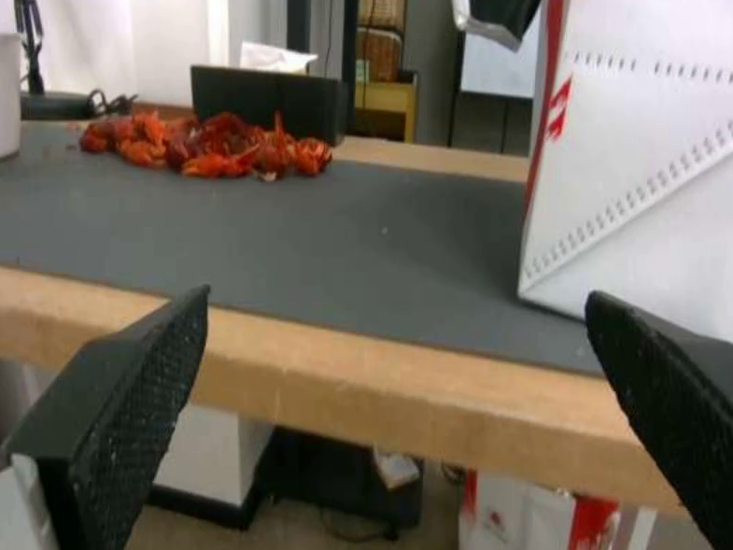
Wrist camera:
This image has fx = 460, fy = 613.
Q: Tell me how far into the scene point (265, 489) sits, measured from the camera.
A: 1198 millimeters
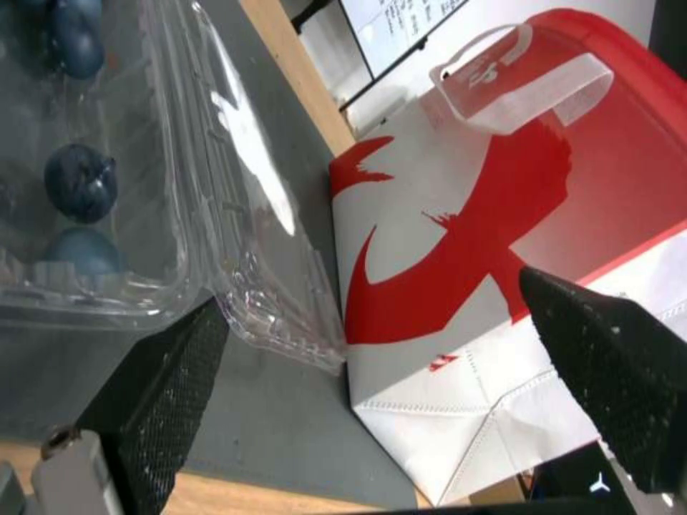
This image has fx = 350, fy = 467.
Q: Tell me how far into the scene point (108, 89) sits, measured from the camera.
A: 167 millimeters
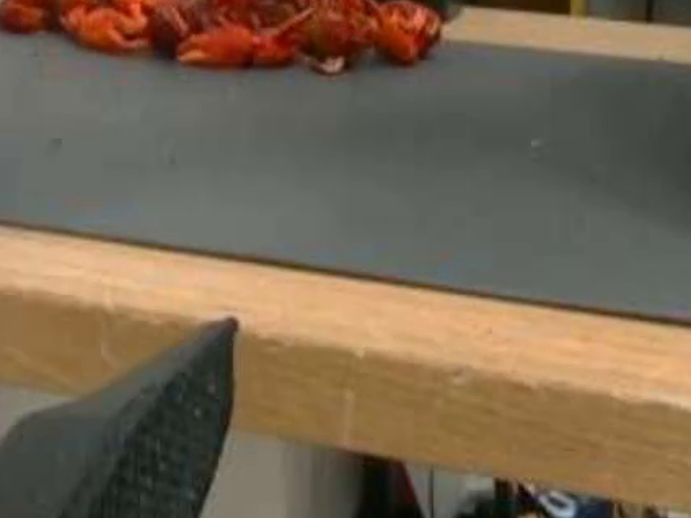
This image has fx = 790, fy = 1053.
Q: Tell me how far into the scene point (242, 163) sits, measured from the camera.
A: 322 millimeters
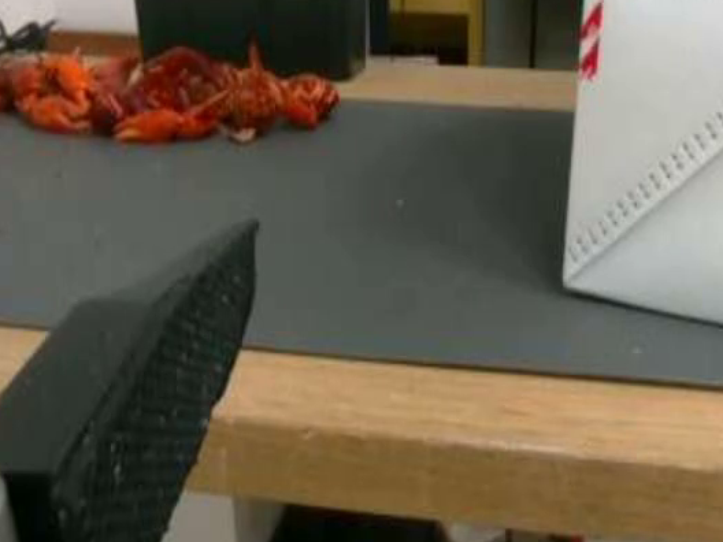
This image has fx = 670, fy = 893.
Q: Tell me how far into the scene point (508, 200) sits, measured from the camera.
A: 381 millimeters
